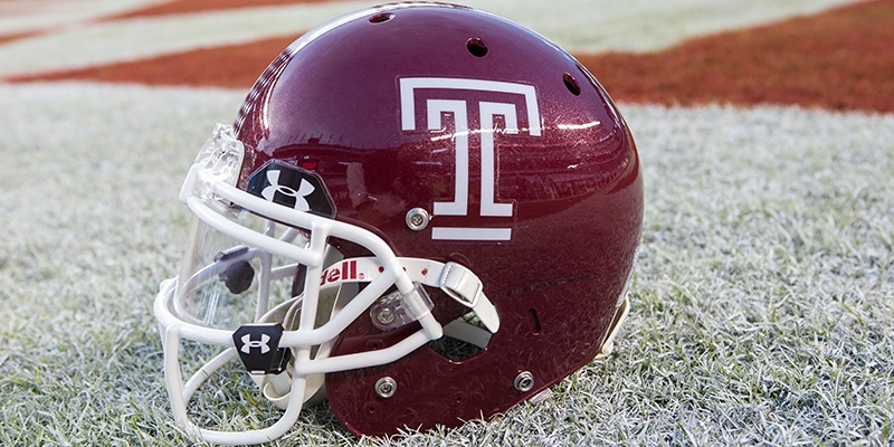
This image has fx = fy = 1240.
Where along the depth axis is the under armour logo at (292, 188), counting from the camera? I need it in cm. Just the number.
68.6
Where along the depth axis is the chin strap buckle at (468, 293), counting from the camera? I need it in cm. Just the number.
69.6
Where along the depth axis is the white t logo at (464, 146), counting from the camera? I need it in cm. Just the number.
68.6
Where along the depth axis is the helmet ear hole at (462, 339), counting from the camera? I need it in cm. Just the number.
81.8
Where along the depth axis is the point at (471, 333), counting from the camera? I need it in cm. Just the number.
81.1
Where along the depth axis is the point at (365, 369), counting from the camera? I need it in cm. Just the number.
71.3
